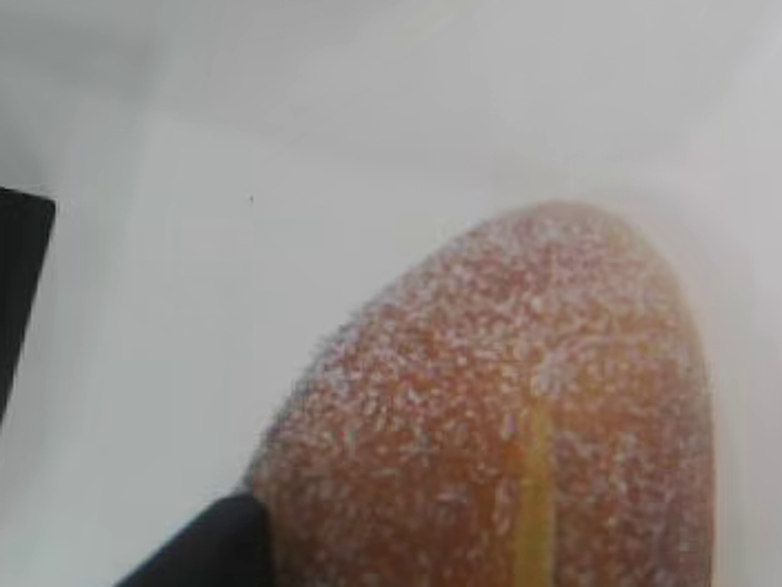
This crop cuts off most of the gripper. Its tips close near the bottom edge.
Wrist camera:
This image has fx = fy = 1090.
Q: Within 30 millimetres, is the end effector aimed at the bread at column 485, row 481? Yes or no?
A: yes
